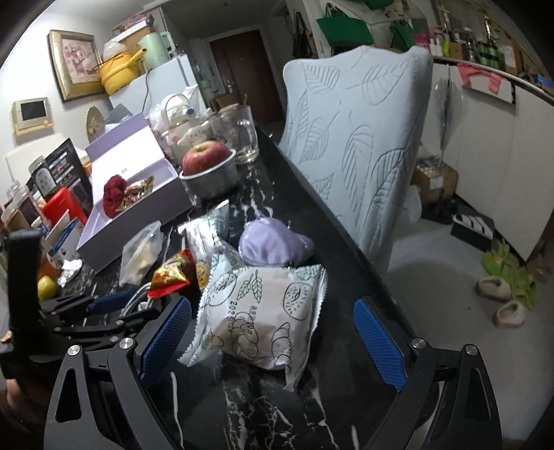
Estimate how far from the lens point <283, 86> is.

2999 mm

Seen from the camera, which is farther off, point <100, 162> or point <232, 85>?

point <232, 85>

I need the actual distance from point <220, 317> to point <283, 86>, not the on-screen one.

3909 mm

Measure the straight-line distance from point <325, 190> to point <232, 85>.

3723 mm

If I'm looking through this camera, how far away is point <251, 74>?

2922 mm

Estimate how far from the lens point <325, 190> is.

421 mm

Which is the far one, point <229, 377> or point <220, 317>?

point <229, 377>

